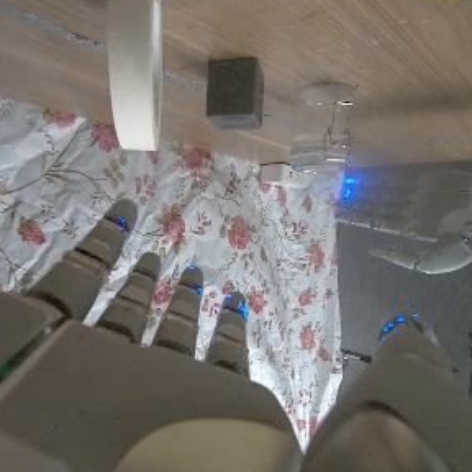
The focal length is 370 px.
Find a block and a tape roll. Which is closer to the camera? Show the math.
Block: at (235, 89), depth ≈ 38.1 cm
Tape roll: at (135, 53), depth ≈ 20.7 cm
Depths: 20.7 < 38.1
Closer: tape roll
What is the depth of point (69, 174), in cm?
62.2
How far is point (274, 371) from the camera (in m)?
1.001
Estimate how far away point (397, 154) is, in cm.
78.8
